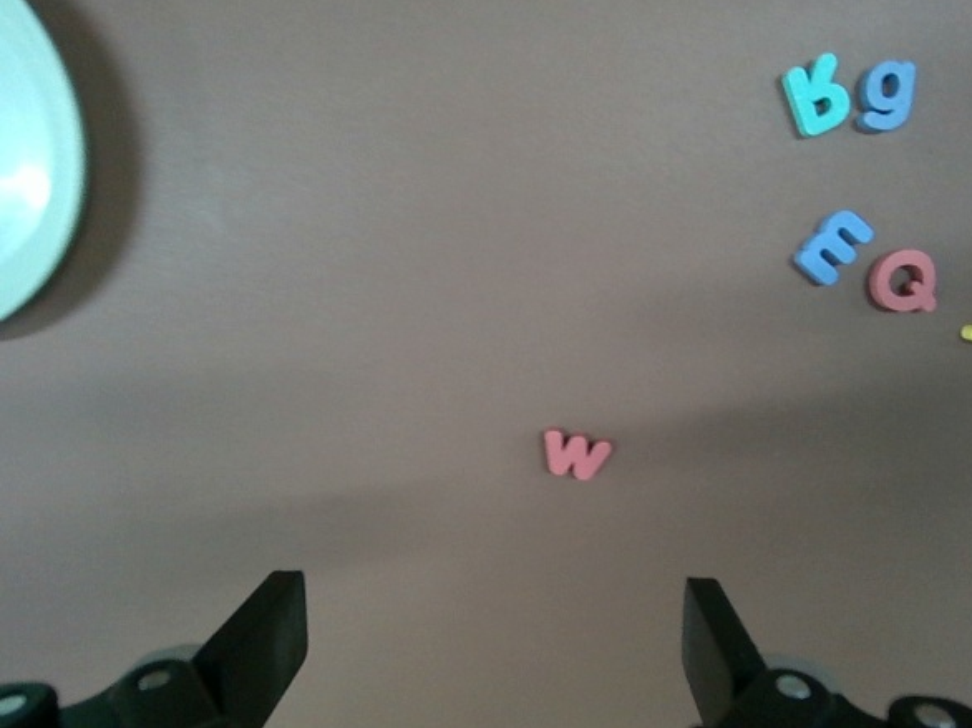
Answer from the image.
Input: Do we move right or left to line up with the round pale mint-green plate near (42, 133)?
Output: Left.
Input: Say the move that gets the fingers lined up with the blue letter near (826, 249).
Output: Right 0.16 m / up 0.11 m.
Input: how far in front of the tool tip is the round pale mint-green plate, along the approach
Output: 0.15 m.
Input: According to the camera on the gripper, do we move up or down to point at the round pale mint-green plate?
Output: Up.
